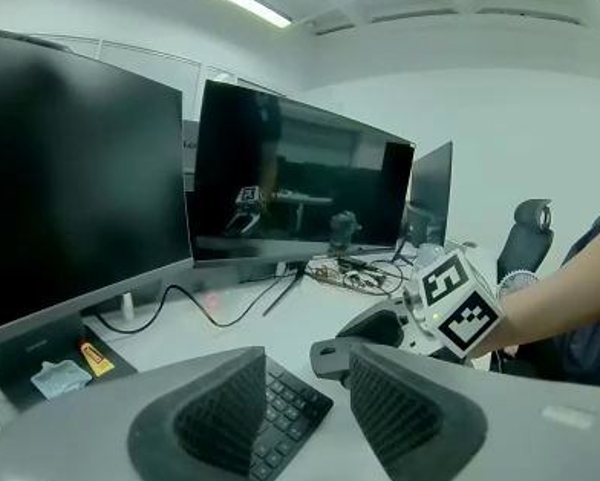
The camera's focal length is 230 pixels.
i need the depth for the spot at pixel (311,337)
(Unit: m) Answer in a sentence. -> The camera sees the spot at pixel (311,337) at a depth of 0.439 meters.
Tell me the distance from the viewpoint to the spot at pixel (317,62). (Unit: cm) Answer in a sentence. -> From where the picture was taken, the spot at pixel (317,62) is about 310.7 centimeters away.
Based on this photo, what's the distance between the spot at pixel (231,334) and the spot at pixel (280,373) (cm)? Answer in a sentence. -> The Euclidean distance from the spot at pixel (231,334) to the spot at pixel (280,373) measures 14.7 centimeters.
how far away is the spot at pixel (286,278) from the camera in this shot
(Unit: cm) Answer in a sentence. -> The spot at pixel (286,278) appears at a camera distance of 68.8 centimeters.
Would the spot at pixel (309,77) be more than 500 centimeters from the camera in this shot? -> no
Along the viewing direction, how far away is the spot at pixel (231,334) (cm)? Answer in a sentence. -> The z-distance from the camera to the spot at pixel (231,334) is 42.2 centimeters.
